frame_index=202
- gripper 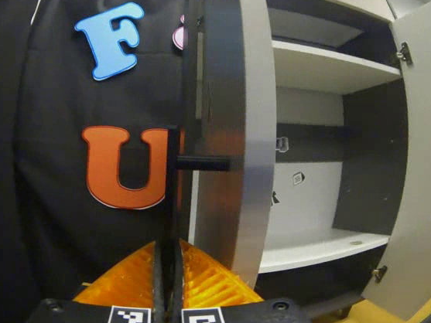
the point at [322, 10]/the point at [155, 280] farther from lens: point at [322, 10]
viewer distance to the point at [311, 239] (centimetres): 53.4
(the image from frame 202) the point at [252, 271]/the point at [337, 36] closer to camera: point at [252, 271]
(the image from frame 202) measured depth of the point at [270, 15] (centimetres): 42.0
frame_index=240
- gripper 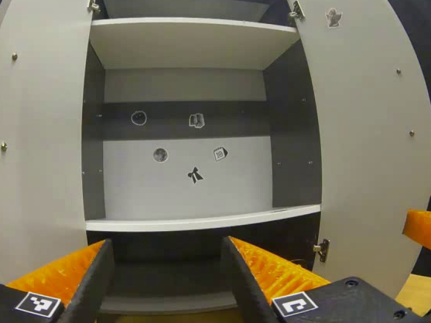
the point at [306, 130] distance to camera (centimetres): 47.6
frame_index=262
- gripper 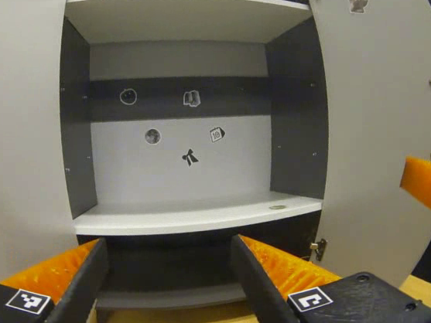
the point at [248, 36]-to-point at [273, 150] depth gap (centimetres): 13.5
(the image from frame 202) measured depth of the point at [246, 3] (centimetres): 9.4
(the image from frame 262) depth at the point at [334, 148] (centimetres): 36.9
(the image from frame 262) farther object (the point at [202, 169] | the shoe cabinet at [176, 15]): point at [202, 169]
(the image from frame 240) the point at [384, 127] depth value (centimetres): 27.9
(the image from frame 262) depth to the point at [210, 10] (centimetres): 32.5
